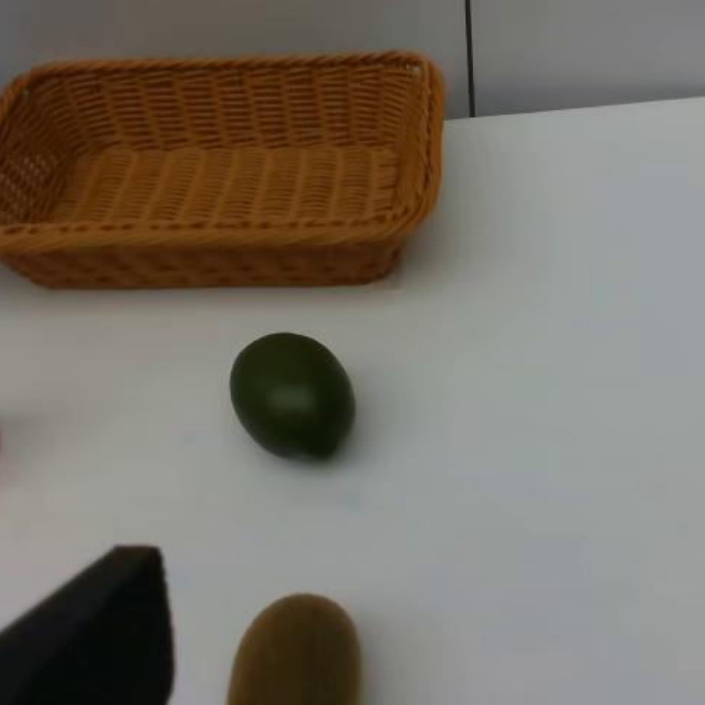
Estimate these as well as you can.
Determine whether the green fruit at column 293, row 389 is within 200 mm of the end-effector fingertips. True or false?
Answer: False
